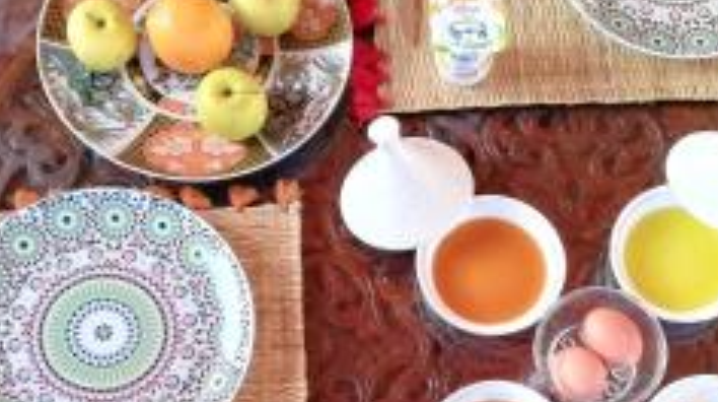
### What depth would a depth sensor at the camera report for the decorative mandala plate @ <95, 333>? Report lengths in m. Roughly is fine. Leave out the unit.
1.6

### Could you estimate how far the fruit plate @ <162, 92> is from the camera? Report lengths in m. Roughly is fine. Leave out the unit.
1.7

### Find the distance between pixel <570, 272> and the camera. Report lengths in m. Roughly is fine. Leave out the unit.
1.7

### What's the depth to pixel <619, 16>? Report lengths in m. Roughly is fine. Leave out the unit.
1.7

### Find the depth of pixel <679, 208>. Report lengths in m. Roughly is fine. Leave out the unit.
1.7

